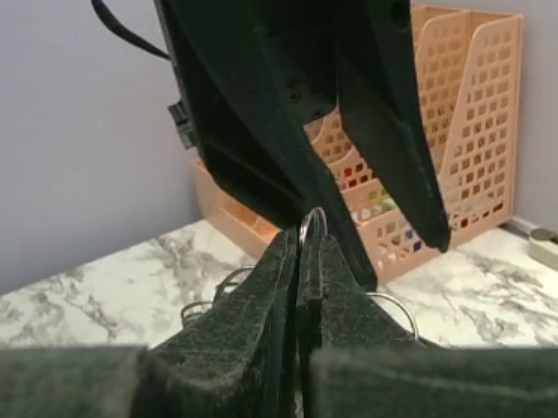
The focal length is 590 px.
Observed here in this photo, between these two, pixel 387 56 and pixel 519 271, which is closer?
pixel 387 56

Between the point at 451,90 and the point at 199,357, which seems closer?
the point at 199,357

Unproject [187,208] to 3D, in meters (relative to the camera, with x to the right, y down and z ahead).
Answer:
(-0.138, -0.002, 0.921)

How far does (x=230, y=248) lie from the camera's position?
0.811 metres

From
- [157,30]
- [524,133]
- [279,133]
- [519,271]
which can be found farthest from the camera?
[157,30]

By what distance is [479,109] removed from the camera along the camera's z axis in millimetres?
684

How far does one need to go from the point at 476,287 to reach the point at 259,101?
554mm

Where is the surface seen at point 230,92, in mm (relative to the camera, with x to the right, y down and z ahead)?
(-14, -34, 173)

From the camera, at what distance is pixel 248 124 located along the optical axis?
17.7cm

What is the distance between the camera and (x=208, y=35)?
0.164 metres

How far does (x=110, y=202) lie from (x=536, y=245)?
57.0 cm

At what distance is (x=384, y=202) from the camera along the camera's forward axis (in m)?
0.752

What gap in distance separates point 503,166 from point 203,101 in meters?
0.631

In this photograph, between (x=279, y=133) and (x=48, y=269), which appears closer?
(x=279, y=133)

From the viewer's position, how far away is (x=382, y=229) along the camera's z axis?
26.19 inches

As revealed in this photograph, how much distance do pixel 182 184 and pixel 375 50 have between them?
738mm

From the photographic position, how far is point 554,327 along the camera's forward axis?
0.589m

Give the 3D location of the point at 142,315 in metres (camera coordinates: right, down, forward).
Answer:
(-0.155, 0.121, 0.704)

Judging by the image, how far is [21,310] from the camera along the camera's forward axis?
29.26 inches

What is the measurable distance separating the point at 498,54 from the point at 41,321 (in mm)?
619

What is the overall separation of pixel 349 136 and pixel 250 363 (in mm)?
172

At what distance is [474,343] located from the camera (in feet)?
1.921

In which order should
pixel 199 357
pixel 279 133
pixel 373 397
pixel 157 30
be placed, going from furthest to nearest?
1. pixel 157 30
2. pixel 279 133
3. pixel 199 357
4. pixel 373 397
